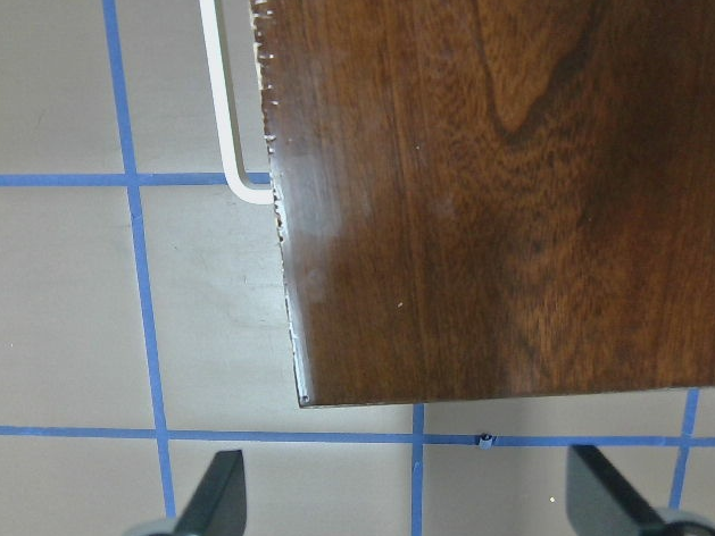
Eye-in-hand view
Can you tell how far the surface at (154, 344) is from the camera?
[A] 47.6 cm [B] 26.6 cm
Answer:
[A]
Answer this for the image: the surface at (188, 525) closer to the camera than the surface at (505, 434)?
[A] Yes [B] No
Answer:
[A]
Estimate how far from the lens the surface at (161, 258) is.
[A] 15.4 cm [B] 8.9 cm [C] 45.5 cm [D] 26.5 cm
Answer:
[C]
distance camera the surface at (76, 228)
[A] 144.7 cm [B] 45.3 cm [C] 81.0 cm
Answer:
[B]
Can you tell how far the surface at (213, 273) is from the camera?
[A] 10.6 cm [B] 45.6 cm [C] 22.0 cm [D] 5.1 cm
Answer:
[B]
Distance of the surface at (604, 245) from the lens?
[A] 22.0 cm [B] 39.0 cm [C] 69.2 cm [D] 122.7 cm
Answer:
[A]
